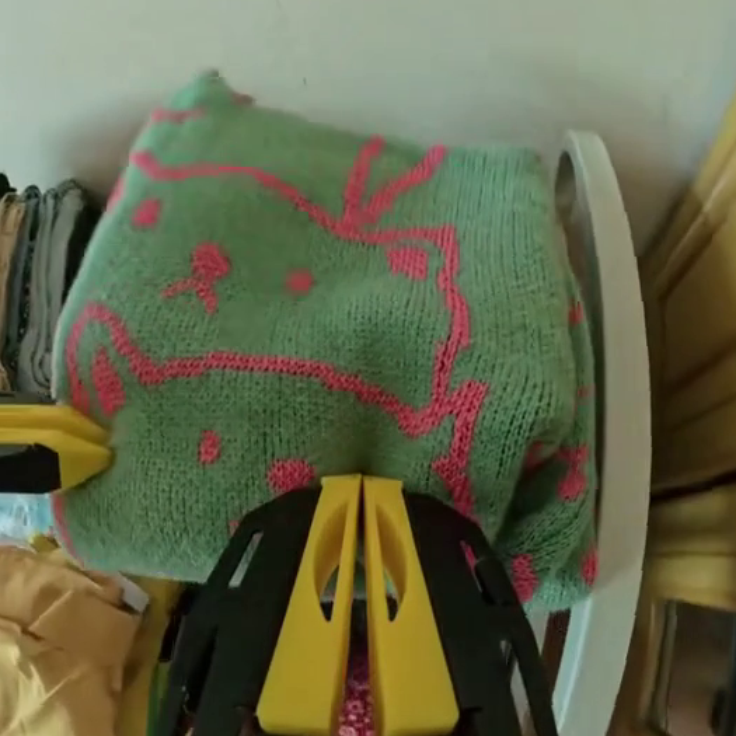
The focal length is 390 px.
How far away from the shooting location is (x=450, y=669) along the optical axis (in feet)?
0.179

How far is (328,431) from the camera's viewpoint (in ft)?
0.388

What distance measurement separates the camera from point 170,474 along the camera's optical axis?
11.6 centimetres

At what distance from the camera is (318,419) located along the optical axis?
0.390 ft

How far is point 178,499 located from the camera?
0.114m

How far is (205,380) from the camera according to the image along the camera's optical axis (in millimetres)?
124

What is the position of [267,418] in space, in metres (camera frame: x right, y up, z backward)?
(-0.031, -0.015, -0.119)

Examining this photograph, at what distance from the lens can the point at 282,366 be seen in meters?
0.123

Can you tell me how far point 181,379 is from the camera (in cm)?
12.5

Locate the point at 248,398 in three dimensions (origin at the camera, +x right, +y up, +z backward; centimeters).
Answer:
(-3.7, -0.9, -12.1)

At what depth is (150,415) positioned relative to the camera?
12.4 cm

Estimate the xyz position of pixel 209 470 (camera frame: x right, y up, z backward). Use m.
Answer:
(-0.051, -0.031, -0.117)
